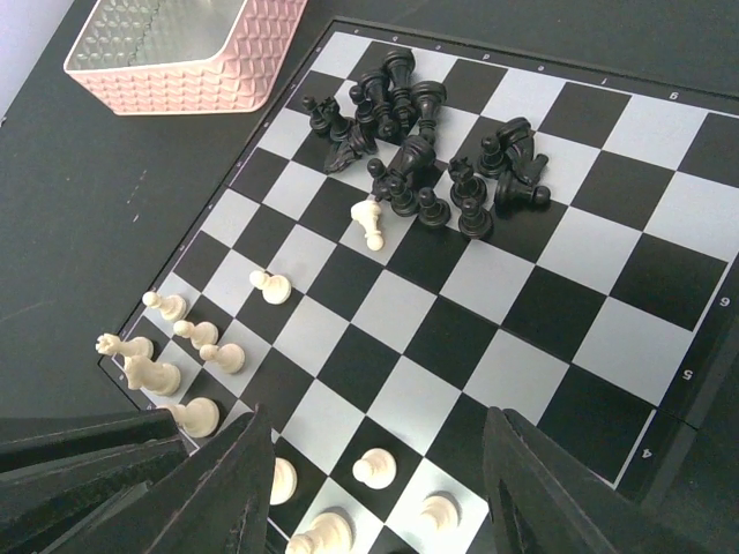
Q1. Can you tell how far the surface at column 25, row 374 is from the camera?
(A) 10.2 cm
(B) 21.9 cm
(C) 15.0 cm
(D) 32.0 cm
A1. D

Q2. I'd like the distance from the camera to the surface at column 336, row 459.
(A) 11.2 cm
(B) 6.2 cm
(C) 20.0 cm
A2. C

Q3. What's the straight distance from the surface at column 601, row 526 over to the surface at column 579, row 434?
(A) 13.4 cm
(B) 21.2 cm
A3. A

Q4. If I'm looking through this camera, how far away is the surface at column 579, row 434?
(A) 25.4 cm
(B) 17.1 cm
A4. B

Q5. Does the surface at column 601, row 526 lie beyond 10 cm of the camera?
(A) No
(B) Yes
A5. A

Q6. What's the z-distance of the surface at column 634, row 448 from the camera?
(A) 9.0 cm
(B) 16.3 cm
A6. B

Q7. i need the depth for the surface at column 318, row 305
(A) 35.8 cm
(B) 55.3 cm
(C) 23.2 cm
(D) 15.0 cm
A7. C

